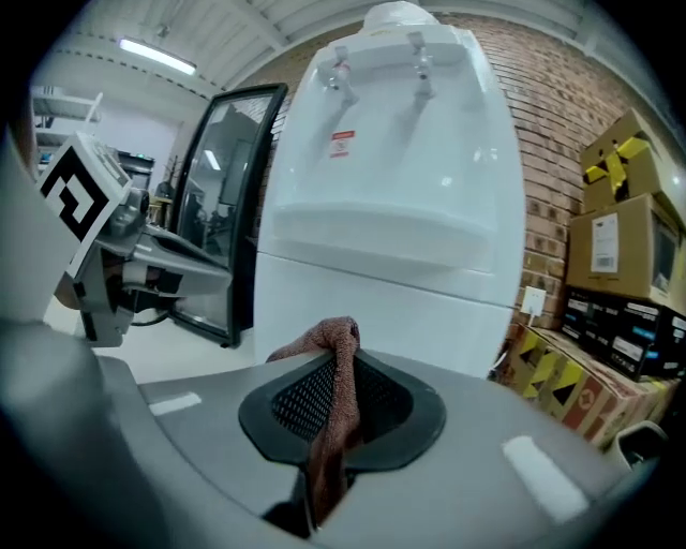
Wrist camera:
1. distance camera the point at (x=286, y=152)
Approximately 19.0 cm.
2. Measure the straight-line distance from the point at (x=401, y=186) to the point at (x=341, y=282).
Best guess: 12.0 cm.
3. Depth to the point at (x=327, y=314), please.
Looks like 16.5 cm.
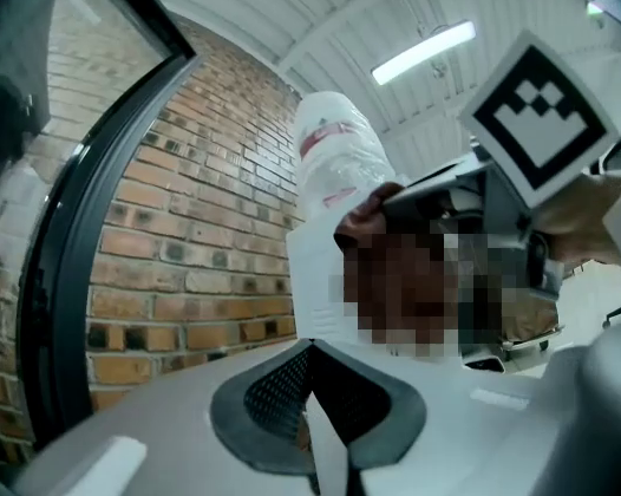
4. distance camera the point at (x=377, y=124)
Approximately 215.7 cm.
5. Measure the straight-line distance from the point at (x=377, y=124) to the point at (x=184, y=147).
Best guess: 261.7 cm.
6. Depth to the point at (x=301, y=110), please.
Looks like 49.8 cm.
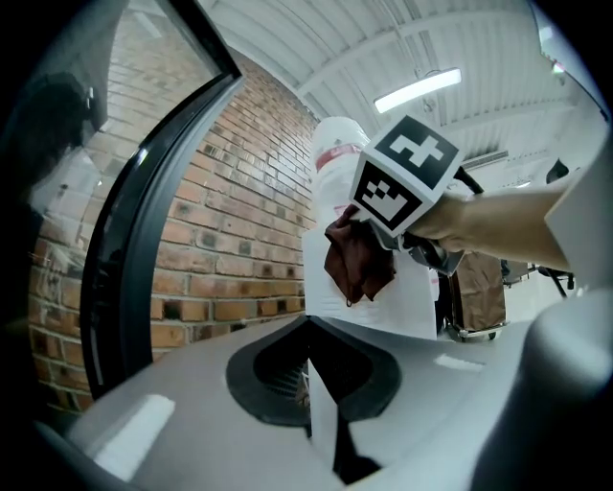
7. distance camera the point at (x=309, y=214)
Approximately 72.7 cm.
8. Measure the straight-line distance from the point at (x=233, y=195) to the point at (x=244, y=135).
Best guess: 31.6 cm.
9. Depth to the point at (x=374, y=139), please.
Looks like 8.6 cm.
